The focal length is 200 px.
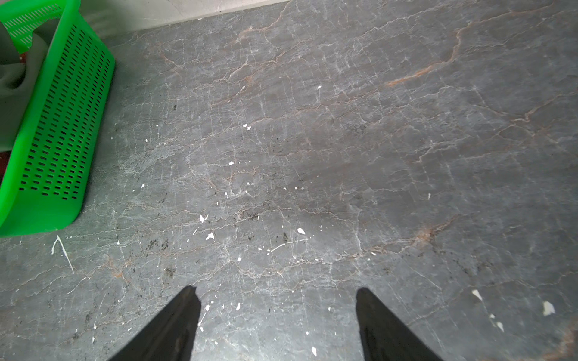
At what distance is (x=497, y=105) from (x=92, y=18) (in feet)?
2.210

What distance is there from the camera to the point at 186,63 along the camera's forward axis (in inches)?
13.24

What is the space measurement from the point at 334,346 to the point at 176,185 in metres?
0.251

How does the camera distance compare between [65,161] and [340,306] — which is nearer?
[340,306]

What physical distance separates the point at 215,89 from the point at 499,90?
1.136ft

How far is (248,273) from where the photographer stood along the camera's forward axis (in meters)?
0.224

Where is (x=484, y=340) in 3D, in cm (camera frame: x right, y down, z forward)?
(17.2, 12.4, 16.8)

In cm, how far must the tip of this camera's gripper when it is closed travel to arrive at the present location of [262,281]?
13.5

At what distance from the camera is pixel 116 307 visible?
0.248 m

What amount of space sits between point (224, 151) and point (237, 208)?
0.077 metres

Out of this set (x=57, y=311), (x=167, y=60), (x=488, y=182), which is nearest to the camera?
(x=488, y=182)

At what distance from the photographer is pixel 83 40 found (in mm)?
312

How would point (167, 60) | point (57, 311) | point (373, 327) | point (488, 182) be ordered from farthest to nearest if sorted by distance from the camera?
1. point (167, 60)
2. point (57, 311)
3. point (488, 182)
4. point (373, 327)

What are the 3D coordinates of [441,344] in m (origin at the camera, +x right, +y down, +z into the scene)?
(0.140, 0.131, 0.173)

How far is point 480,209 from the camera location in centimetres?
19.2

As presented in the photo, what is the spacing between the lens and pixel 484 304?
174 mm

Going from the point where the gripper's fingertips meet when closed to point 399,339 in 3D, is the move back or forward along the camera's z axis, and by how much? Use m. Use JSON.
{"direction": "back", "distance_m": 0.032}

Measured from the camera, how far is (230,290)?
22.4cm

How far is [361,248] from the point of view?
0.206 meters

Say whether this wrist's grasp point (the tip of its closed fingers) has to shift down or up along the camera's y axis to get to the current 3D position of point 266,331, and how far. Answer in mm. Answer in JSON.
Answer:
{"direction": "down", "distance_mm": 92}

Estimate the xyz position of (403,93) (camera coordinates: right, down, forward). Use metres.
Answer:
(0.149, -0.097, 0.239)

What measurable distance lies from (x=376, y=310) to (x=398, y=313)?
148 mm

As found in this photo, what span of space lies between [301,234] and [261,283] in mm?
65

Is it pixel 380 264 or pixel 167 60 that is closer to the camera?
pixel 380 264

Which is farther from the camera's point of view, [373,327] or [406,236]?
[406,236]

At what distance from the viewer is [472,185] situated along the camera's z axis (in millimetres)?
199

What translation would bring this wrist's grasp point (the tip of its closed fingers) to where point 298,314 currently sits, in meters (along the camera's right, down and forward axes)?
(0.020, 0.075, 0.108)
